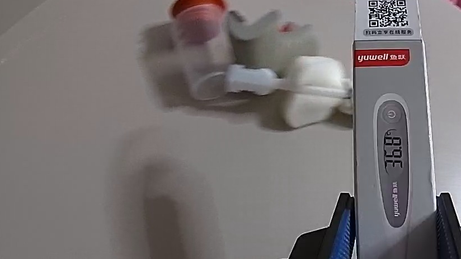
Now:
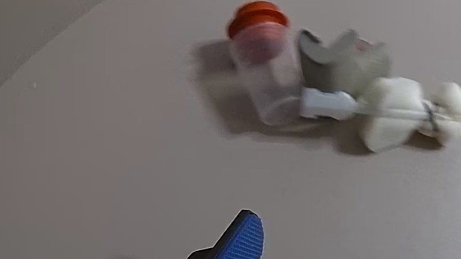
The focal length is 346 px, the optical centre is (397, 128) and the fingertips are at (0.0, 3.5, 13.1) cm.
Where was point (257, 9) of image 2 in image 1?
out of view
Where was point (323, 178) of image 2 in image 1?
[244, 152]
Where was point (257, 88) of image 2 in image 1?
[191, 66]
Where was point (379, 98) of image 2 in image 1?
[298, 75]
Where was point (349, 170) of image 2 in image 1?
[270, 145]
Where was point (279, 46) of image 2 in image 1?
[216, 27]
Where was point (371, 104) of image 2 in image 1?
[291, 81]
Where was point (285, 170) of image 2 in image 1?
[210, 142]
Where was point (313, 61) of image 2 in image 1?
[237, 38]
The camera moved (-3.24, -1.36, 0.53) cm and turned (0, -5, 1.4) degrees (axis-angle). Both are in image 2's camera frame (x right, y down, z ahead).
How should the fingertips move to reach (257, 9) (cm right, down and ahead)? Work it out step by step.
Match in image 1: out of view, so can't triangulate
Depth ≈ 20.2 cm
Right of the camera ≈ -9.1 cm
Down from the camera ≈ -7.7 cm
Offset = (right, down, depth) − fingertips = (-9.1, -7.7, 20.2) − (0.0, 3.5, 13.1) = (-9.1, -11.2, 7.1) cm
Is that point where the fingertips would close? no
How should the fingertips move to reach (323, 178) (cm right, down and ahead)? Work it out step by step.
Match in image 1: (244, 152)
Lens distortion: too large to triangulate
Depth ≈ 20.7 cm
Right of the camera = (x − centre x) × depth ÷ focal length = (323 − 397) × 20.7 ÷ 346 = -4.4 cm
Down from the camera = (y − centre y) × depth ÷ focal length = (178 − 128) × 20.7 ÷ 346 = 3.0 cm
Offset = (right, down, depth) − fingertips = (-4.4, 3.0, 20.7) − (0.0, 3.5, 13.1) = (-4.4, -0.5, 7.6) cm
Is that point where the fingertips would close? no
